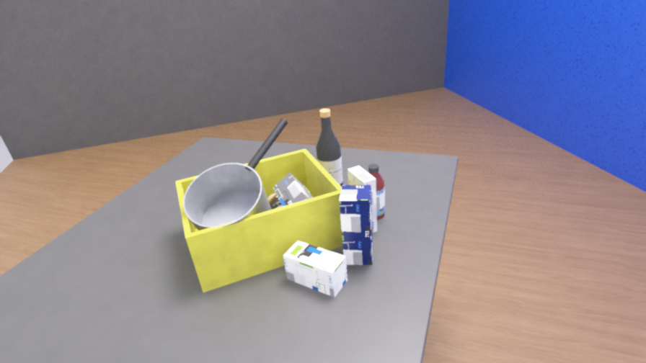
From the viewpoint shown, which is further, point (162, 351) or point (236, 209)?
point (236, 209)

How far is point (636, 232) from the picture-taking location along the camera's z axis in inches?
89.91

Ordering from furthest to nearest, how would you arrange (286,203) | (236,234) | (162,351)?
(286,203) > (236,234) > (162,351)

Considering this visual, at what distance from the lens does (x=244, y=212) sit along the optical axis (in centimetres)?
109.3

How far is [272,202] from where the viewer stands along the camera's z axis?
120.2cm

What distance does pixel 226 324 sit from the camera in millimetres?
900

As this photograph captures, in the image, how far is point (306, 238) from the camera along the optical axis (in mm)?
1044

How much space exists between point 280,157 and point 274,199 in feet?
0.430

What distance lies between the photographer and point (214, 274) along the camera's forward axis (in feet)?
3.222

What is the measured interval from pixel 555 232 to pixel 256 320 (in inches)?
82.26

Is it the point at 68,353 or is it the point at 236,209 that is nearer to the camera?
the point at 68,353

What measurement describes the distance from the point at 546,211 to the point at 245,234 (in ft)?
7.352

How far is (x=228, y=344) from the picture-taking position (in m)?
0.852

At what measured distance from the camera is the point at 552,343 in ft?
5.647

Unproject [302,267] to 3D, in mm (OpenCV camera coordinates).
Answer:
(-49, 205, 952)

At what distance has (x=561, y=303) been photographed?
74.78 inches

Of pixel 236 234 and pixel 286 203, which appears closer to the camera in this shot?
pixel 236 234

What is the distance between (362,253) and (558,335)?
128.8cm

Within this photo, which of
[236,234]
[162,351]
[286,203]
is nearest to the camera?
[162,351]

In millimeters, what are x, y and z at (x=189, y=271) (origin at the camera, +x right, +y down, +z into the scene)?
(-354, 240, 1065)

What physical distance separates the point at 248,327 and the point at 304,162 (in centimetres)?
55.4

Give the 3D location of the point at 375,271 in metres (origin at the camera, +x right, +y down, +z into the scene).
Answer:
(0.133, 0.225, 1.006)

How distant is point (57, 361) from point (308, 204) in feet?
2.093
